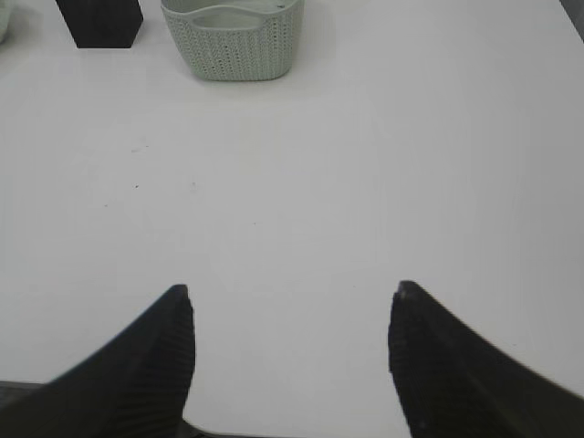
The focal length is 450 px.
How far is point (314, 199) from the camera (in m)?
0.420
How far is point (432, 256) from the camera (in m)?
0.377
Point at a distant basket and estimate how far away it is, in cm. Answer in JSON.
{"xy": [234, 37], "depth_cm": 47.2}
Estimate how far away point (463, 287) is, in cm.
35.9
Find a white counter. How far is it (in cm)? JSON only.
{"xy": [365, 182], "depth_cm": 43.0}
